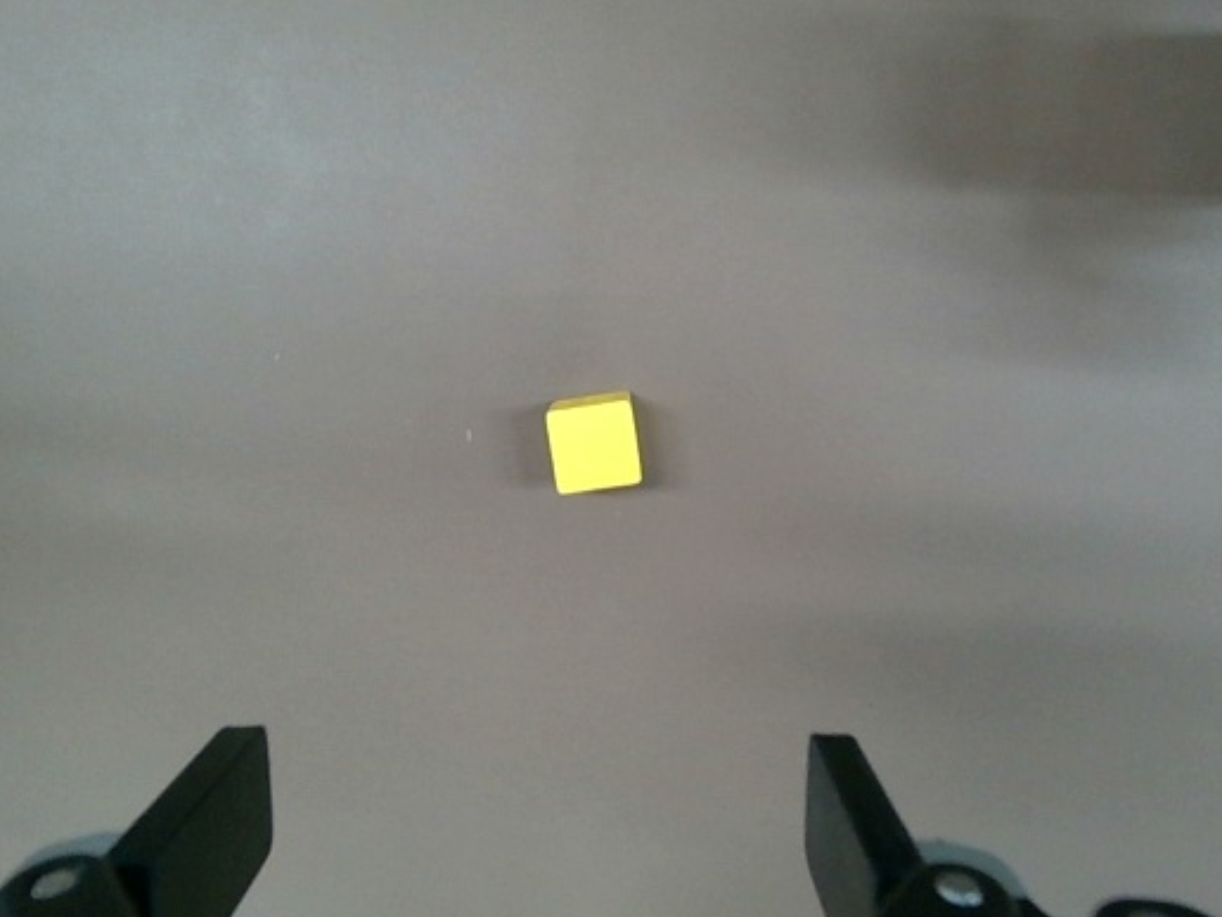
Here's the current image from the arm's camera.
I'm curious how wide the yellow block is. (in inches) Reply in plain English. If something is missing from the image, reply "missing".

Around 2.1 inches, I'd say.

